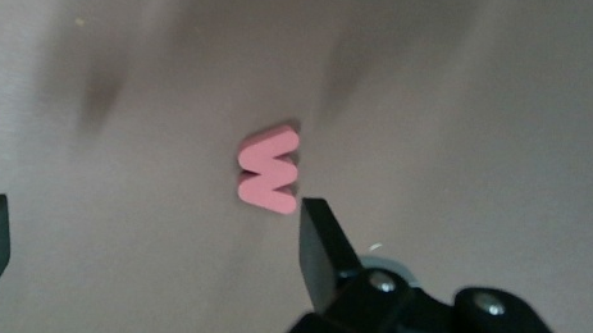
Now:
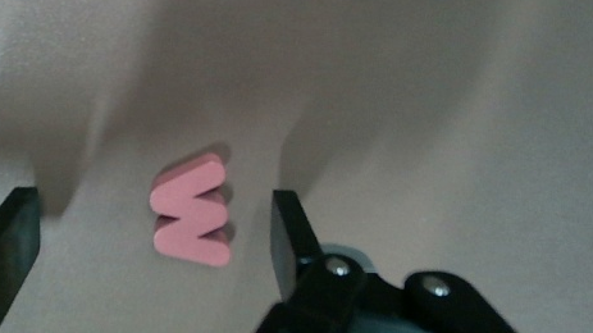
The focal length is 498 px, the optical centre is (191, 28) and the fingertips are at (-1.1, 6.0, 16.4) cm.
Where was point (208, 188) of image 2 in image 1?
[284, 152]
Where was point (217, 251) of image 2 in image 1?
[285, 202]
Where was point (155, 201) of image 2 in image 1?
[242, 159]
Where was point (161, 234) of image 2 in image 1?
[244, 186]
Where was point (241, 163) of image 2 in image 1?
[308, 135]
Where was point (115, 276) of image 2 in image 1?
[203, 216]
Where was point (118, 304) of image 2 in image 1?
[202, 239]
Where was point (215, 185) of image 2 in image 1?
[290, 150]
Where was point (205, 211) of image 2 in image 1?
[280, 170]
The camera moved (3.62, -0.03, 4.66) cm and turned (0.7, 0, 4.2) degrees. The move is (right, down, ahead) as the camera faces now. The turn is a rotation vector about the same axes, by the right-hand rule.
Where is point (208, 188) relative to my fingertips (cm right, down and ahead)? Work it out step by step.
Same point in image 1: (284, 152)
Lens distortion: small
Without the rotation = (284, 152) rotated by (-0.7, 0, -4.2) degrees = (293, 151)
Parallax in x = 293 − 208 = 85 px
Pixels from centre = 293 − 191 = 102 px
Depth = (focal length × move right − pixels from centre × move ahead) / parallax = (498 × 3.62 − 102 × 4.66) / 85 = (1802.76 − 475.32) / 85 = 1327.44 / 85 = 15.6 cm
Right of the camera = (x − centre x) × depth / focal length = (208 − 191) × 15.6 / 498 = 0.5 cm
Down from the camera = (y − centre y) × depth / focal length = (188 − 28) × 15.6 / 498 = 5.0 cm
Offset = (right, down, depth) − fingertips = (0.5, 5.0, 15.6) − (-1.1, 6.0, 16.4) = (1.6, -1.0, -0.8) cm
Is that point where the fingertips would close? maybe
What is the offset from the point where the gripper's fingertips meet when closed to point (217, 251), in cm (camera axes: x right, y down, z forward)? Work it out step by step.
Same point in image 1: (285, 202)
Lens distortion: small
Without the rotation = (285, 202) rotated by (-0.7, 0, -4.2) degrees = (298, 201)
Parallax in x = 298 − 217 = 81 px
Pixels from centre = 298 − 191 = 107 px
Depth = (focal length × move right − pixels from centre × move ahead) / parallax = (498 × 3.62 − 107 × 4.66) / 81 = (1802.76 − 498.62) / 81 = 1304.14 / 81 = 16.1 cm
Right of the camera = (x − centre x) × depth / focal length = (217 − 191) × 16.1 / 498 = 0.8 cm
Down from the camera = (y − centre y) × depth / focal length = (251 − 28) × 16.1 / 498 = 7.2 cm
Offset = (right, down, depth) − fingertips = (0.8, 7.2, 16.1) − (-1.1, 6.0, 16.4) = (1.9, 1.2, -0.3) cm
Is that point where the fingertips would close? maybe
